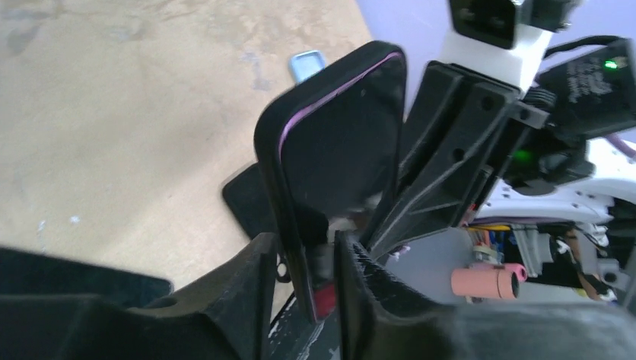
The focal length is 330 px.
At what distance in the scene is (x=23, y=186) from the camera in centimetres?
25.7

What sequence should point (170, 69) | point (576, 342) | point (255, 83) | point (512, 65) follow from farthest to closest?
point (255, 83), point (170, 69), point (512, 65), point (576, 342)

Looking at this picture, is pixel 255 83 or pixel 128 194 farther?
pixel 255 83

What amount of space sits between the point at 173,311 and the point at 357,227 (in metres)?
0.117

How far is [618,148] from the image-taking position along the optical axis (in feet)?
1.053

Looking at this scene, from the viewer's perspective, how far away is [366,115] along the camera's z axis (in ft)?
0.418

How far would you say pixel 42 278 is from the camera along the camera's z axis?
0.251 meters

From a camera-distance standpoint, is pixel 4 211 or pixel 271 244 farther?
pixel 4 211

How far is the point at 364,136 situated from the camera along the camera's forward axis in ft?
0.439

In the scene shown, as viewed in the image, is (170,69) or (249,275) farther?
(170,69)

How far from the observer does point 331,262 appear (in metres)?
0.164

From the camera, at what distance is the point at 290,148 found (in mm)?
106

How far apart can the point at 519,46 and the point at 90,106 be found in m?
0.341

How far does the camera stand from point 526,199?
46.1 centimetres

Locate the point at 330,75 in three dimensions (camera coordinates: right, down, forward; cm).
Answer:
(0.4, -3.5, 11.0)

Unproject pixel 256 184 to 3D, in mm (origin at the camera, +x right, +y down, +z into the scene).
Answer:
(-77, 6, 414)

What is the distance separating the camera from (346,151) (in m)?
0.130

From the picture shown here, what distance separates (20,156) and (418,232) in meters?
0.307

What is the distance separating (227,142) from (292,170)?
0.306 m

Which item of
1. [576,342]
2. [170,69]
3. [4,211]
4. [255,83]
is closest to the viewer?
[576,342]

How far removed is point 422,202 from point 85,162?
0.285 meters

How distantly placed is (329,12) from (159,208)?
0.459m

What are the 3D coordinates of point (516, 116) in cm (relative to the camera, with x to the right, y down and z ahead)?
(11.7, -3.7, 18.8)
